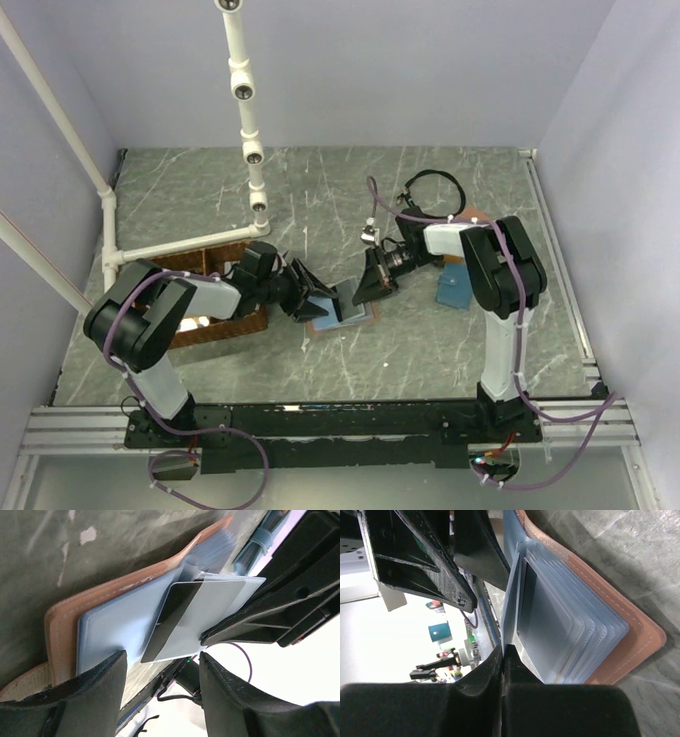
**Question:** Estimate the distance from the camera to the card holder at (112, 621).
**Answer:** 4.4 inches

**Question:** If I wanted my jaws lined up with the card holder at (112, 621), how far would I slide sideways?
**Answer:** Left by 0.9 inches

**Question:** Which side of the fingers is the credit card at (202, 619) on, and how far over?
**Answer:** Right by 1.1 inches

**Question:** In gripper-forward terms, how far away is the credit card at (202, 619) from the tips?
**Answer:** 1.2 inches

